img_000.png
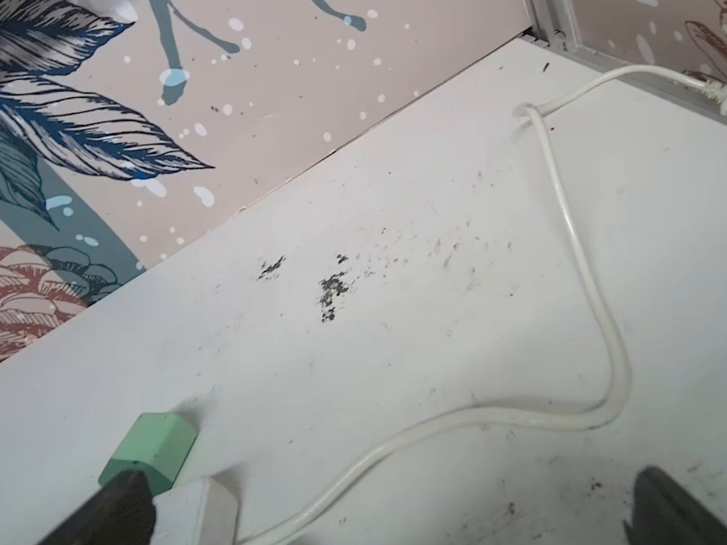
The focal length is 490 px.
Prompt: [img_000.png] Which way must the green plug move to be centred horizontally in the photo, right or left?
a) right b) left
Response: a

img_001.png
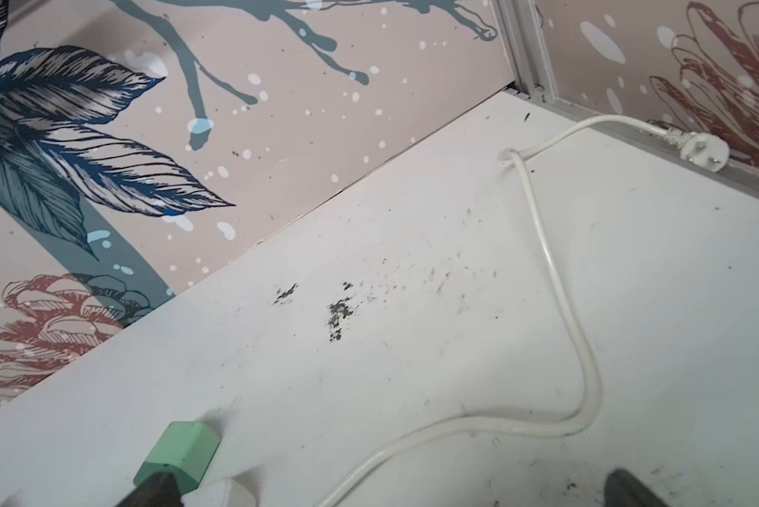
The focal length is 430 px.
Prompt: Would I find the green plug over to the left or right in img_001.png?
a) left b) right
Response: a

